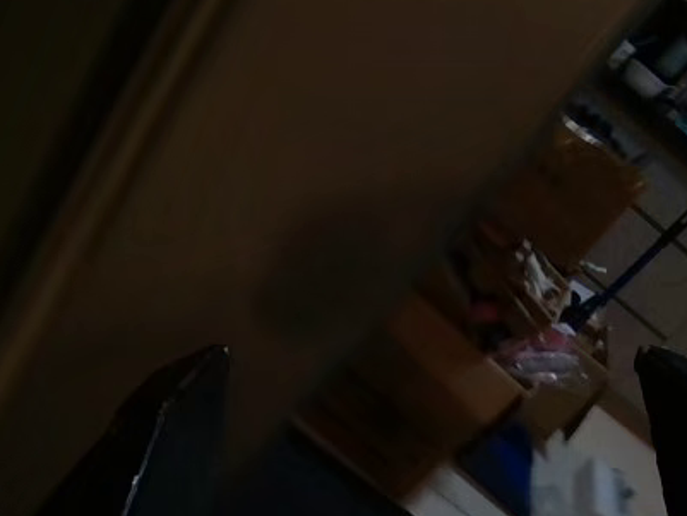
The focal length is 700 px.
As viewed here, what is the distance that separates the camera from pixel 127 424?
0.283ft

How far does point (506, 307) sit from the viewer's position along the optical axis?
1.00 metres

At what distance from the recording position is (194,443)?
0.10m

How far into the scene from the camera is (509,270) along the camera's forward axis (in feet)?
3.28

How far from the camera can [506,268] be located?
1001mm
